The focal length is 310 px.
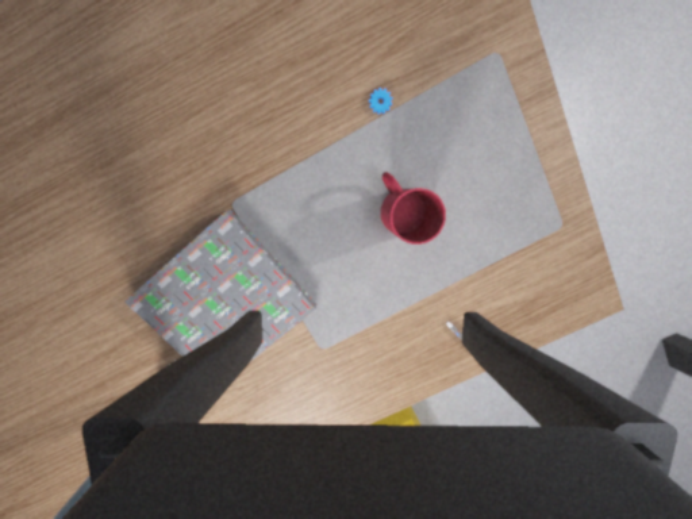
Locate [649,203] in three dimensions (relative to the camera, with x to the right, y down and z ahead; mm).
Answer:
(1389, -257, 1399)

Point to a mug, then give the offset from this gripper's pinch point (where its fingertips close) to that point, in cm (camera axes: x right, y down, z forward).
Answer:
[411,212], offset (10.3, -11.5, 36.3)

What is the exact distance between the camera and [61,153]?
0.49m

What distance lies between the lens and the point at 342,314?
0.56 meters

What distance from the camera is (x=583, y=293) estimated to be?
571 millimetres

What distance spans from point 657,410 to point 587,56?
6.010ft

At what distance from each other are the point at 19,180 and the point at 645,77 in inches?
80.63

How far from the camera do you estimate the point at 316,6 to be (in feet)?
1.49

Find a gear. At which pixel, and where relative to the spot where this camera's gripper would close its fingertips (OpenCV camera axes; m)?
[384, 97], offset (0.052, -0.288, 0.319)

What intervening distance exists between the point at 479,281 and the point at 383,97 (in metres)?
0.36

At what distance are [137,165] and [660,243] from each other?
6.745 ft

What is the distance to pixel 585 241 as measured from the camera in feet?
1.80

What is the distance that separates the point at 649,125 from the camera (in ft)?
4.34

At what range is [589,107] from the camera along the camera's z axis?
4.261 ft

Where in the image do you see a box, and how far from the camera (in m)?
(220, 289), 0.516 m

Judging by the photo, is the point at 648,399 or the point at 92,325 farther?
the point at 648,399

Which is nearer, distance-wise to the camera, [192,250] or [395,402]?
[192,250]

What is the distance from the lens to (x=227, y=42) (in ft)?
1.51

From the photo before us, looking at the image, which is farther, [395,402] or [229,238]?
[395,402]

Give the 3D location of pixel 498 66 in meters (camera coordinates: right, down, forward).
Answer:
(0.238, -0.302, 0.479)
